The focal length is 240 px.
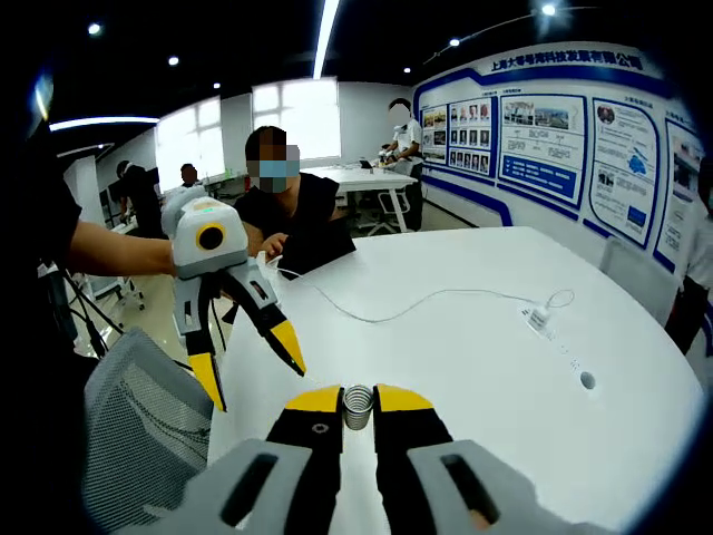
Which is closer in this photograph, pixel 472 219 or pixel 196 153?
pixel 472 219

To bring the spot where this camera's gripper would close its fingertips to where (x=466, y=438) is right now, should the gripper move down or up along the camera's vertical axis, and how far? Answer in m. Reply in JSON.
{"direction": "down", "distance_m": 0.139}

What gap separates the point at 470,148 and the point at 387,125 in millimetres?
1978

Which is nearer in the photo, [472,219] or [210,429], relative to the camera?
[210,429]

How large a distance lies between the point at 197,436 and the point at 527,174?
9.281 feet

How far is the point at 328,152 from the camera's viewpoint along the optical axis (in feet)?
12.982

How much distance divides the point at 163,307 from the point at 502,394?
103.67 inches

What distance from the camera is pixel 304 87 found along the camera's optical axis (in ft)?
10.672

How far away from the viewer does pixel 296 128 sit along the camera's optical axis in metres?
3.637

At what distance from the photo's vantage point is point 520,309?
42.1 cm

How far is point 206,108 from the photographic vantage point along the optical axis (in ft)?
9.706

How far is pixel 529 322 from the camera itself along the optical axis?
1.240 feet

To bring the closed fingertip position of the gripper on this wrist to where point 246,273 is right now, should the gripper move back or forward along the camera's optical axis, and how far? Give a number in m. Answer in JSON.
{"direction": "forward", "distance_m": 0.087}

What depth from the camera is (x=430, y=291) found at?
49.7cm

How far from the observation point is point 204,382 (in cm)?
13.7

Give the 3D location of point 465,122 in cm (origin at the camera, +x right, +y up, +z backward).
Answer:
(144.3, 212.4, -249.6)

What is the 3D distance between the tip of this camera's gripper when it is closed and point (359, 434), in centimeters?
17.5

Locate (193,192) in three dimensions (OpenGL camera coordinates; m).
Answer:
(-0.164, 0.083, -0.178)

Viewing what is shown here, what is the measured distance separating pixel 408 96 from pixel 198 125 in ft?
13.748

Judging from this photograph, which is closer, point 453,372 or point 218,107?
point 453,372

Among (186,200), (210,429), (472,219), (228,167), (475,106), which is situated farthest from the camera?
(228,167)

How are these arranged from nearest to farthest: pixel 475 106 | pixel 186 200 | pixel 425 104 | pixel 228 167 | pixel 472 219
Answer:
pixel 186 200 → pixel 475 106 → pixel 472 219 → pixel 425 104 → pixel 228 167

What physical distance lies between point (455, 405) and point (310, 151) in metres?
4.534

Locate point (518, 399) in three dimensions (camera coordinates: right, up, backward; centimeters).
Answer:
(22.9, -17.9, -24.9)

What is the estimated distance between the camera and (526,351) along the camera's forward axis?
1.057 ft

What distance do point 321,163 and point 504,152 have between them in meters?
3.197

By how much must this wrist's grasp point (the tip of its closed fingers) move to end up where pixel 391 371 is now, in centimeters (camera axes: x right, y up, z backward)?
(4.2, -7.9, -19.9)
